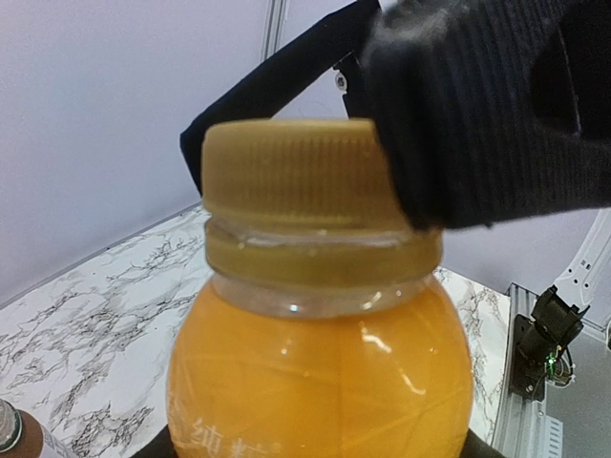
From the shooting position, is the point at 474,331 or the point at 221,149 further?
the point at 474,331

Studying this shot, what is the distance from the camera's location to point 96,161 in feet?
1.560

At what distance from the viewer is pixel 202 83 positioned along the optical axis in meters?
0.608

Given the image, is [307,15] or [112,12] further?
[307,15]

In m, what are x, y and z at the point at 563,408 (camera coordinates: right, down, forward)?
(0.410, 0.282, 0.359)

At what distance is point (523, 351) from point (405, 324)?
0.550 m

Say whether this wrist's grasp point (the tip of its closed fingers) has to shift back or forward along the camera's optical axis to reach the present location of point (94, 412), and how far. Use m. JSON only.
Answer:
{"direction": "forward", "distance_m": 0.190}

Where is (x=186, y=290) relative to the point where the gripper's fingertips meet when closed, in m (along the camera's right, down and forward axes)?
(-0.202, 0.036, 0.397)

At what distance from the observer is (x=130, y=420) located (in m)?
0.291

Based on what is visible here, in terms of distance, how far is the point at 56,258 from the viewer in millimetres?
460

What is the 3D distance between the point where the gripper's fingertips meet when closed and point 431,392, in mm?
49

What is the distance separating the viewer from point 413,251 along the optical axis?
0.059 metres

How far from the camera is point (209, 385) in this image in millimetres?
55

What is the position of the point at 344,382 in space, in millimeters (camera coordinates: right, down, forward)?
(6, 26, 53)

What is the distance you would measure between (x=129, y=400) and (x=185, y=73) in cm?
57.9

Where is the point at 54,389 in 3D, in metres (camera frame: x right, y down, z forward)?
(-0.327, 0.197, 0.288)

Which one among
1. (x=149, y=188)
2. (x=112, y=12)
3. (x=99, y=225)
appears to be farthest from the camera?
(x=149, y=188)

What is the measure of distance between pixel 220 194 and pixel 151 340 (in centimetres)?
42.5

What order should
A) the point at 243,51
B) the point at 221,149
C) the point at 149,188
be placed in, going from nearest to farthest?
the point at 221,149 → the point at 149,188 → the point at 243,51

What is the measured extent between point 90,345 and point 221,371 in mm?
441

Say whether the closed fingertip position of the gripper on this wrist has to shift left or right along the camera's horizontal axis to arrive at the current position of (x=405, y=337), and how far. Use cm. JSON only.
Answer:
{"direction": "right", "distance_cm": 1.7}

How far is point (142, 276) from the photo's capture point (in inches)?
19.48

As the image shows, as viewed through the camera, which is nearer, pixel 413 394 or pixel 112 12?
pixel 413 394

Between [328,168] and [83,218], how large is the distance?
60.8 centimetres

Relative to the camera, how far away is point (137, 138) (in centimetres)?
53.4

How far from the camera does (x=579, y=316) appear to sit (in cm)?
34.5

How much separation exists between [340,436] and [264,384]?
17 mm
